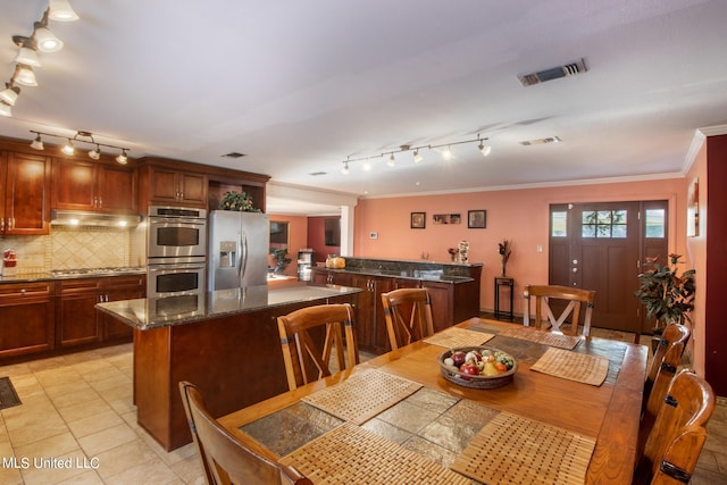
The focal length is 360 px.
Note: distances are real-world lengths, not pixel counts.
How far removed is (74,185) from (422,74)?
427 centimetres

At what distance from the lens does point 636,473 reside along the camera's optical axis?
3.77ft

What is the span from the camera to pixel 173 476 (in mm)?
2006

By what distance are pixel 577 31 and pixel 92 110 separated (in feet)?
11.2

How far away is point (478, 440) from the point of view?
102cm

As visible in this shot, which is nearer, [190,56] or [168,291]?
[190,56]

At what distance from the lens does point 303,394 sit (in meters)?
1.30

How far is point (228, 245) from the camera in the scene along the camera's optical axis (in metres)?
5.01

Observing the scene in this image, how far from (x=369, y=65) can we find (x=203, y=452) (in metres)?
2.00

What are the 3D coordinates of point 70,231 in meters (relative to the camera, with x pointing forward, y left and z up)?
(4.46, 3.59, 0.14)

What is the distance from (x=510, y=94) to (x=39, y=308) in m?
4.90

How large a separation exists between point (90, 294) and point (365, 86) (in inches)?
154

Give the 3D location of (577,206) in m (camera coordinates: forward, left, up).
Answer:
(5.80, -3.42, 0.58)

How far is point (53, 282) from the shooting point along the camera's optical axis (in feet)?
12.7

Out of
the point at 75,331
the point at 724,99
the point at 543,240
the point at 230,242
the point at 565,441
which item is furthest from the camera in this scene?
the point at 543,240

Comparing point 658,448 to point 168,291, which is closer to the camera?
point 658,448

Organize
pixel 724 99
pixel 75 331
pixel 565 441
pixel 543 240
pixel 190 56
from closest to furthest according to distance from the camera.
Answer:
1. pixel 565 441
2. pixel 190 56
3. pixel 724 99
4. pixel 75 331
5. pixel 543 240

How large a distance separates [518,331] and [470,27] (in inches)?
66.2

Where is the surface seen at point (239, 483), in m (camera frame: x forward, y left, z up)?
(0.62, 0.21, -0.41)

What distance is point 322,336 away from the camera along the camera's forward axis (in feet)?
10.4

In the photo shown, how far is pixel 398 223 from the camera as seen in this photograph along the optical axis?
26.3 ft

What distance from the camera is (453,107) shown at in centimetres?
272
